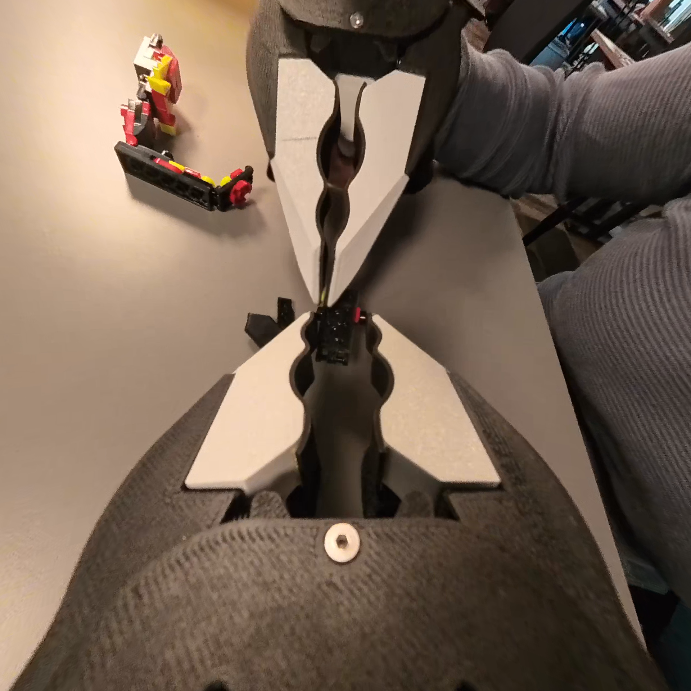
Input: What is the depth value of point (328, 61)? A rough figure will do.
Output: approx. 13 cm
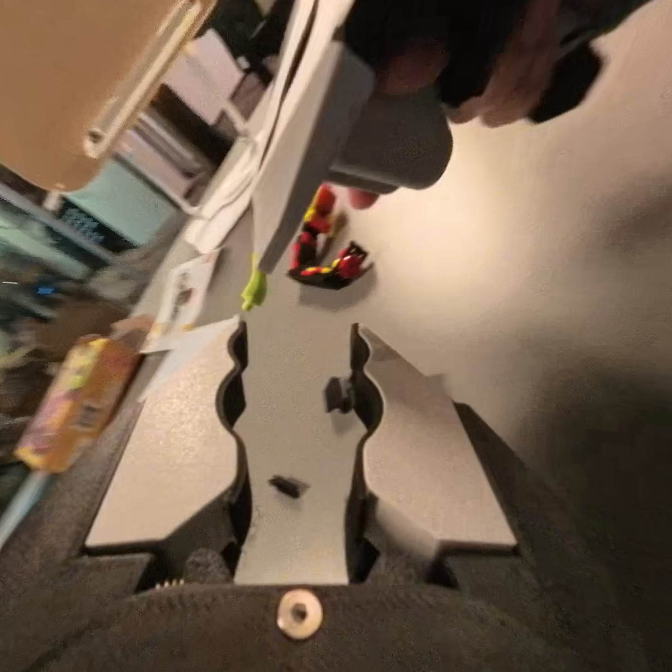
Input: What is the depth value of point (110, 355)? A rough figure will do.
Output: approx. 42 cm
